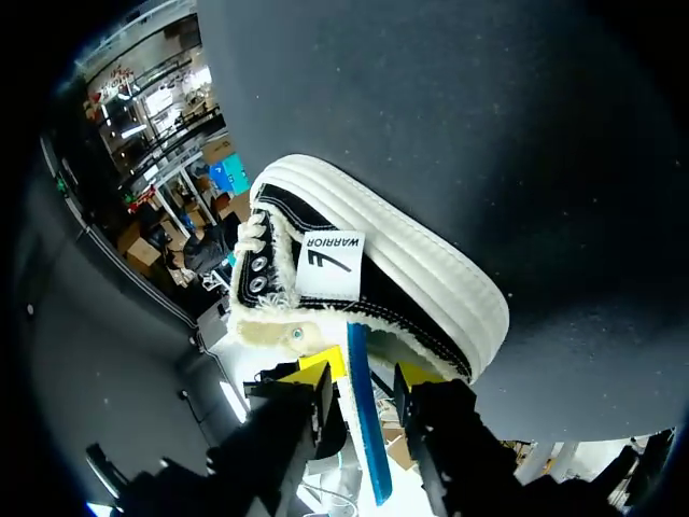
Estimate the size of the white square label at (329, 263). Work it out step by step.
True size ≈ 3.6 cm
Edge pixels: (326, 299), (332, 231)
Size in pixels = √((332 − 326)² + (299 − 231)²) = 68 px
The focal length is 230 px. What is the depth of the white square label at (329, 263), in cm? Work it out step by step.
Distance = focal length × true size ÷ size in pixels = 230 × 3.6 ÷ 68 = 12.2 cm
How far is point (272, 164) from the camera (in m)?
0.17
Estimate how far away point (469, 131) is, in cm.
6.2
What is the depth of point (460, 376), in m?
0.09
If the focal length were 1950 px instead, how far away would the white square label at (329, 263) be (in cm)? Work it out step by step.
Distance = focal length × true size ÷ size in pixels = 1950 × 3.6 ÷ 68 = 103.2 cm
